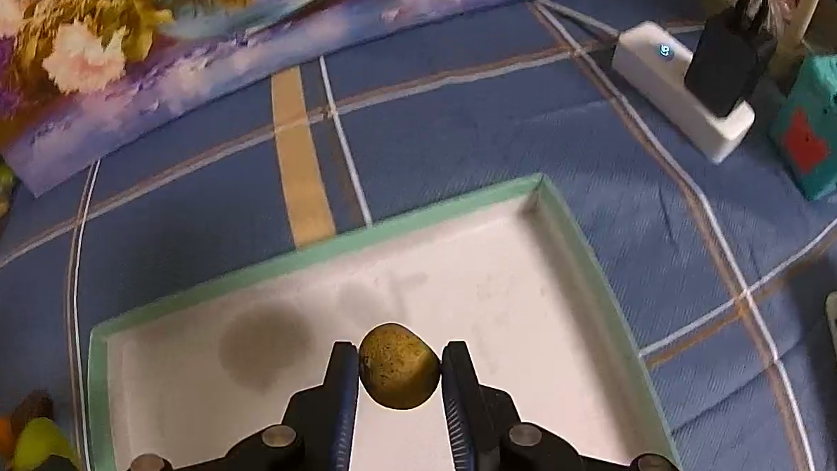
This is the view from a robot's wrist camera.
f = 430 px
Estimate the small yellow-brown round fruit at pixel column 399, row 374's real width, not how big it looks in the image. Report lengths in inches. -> 1.0 in.
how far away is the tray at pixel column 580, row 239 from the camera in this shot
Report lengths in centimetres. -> 20.2 cm.
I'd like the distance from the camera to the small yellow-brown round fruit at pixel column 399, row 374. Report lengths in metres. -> 0.113 m.
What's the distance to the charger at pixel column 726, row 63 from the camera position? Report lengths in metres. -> 0.190 m.
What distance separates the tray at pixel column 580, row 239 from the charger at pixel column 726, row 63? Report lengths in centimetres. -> 15.6 cm.
